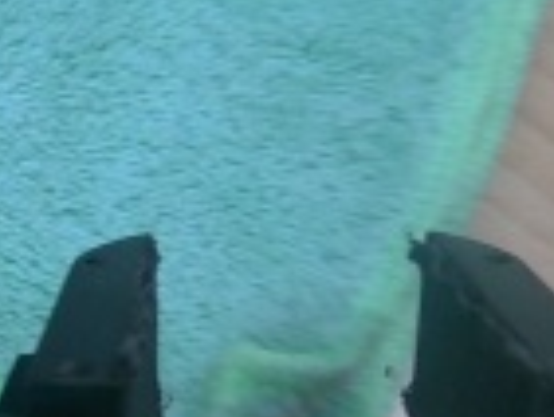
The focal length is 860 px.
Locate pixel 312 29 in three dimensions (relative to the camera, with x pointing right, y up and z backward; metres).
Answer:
(0.006, 0.034, -0.166)

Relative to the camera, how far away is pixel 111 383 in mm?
71

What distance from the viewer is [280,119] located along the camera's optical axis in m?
0.153

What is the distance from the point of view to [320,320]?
0.129m

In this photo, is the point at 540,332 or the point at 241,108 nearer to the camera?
the point at 540,332

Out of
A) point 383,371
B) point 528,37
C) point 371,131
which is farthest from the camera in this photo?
point 528,37

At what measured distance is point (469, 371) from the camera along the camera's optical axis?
0.087 m

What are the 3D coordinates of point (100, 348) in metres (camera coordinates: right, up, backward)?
(-0.016, -0.013, -0.076)

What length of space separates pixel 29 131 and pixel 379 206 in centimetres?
6.3

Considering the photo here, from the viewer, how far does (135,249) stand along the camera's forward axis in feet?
0.318

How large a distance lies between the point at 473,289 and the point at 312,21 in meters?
0.090

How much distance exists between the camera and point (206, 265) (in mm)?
134

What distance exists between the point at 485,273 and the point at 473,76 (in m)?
0.078

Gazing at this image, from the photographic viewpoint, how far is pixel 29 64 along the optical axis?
0.529ft

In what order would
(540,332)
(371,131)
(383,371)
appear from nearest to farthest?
(540,332)
(383,371)
(371,131)

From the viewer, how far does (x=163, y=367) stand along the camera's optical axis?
123mm

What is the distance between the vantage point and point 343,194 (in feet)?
0.470

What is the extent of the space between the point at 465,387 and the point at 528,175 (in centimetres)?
8.2

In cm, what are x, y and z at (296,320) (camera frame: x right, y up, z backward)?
(0.3, -1.7, -12.9)

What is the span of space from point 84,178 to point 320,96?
1.77 inches

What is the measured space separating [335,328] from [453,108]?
5.1cm

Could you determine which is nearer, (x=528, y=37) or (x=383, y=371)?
(x=383, y=371)

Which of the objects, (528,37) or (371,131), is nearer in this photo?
(371,131)
